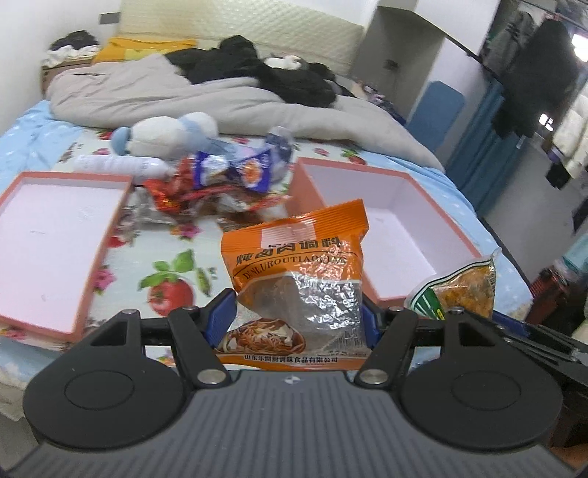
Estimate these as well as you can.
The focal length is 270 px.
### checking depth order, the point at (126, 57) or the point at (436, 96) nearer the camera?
The point at (126, 57).

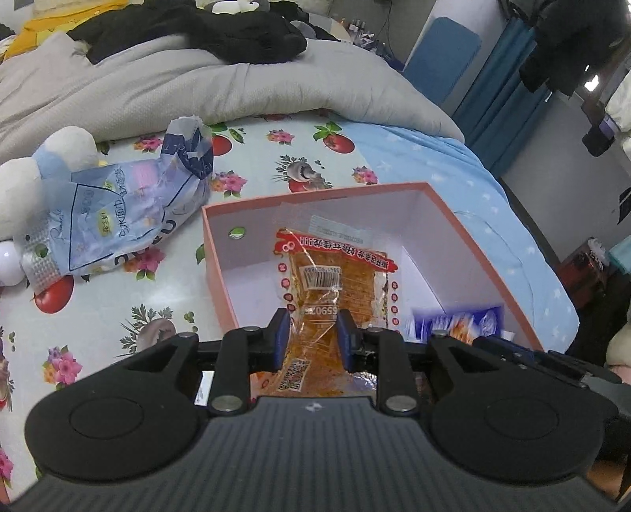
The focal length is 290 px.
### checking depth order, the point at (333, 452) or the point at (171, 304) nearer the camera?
The point at (333, 452).

